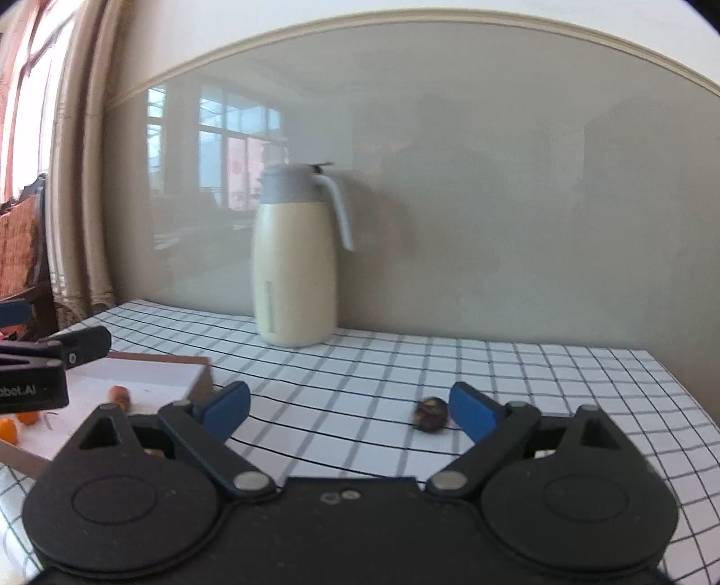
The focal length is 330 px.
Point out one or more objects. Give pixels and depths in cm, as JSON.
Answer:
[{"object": "checked tablecloth", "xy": [518, 383], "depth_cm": 39.5}, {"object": "white tray", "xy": [149, 376], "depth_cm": 37.7}, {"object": "jug", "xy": [295, 261], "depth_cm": 47.1}, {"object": "orange fruits", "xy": [118, 395], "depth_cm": 31.0}]

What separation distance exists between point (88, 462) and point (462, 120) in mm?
559

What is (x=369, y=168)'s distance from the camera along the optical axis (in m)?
0.51

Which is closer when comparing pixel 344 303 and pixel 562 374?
pixel 562 374

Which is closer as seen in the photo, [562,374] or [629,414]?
[629,414]

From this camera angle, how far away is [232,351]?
49.5 centimetres

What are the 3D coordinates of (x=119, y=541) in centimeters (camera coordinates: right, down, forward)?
(-3.6, 3.7, 3.2)

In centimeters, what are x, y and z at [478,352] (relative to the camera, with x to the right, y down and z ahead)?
(19.4, 7.3, 48.5)

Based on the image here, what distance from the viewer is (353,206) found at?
53.6 centimetres

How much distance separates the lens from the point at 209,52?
524 mm

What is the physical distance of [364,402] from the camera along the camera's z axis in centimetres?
37.5

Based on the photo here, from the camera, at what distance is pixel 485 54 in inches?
15.65

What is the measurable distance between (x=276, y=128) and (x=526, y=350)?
22.49 inches

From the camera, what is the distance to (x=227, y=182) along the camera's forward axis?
591mm

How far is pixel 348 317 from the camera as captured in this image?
1.936 ft

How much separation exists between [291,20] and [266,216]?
1.404 ft

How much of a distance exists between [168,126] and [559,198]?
79.9 cm

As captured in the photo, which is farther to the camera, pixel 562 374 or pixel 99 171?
pixel 99 171
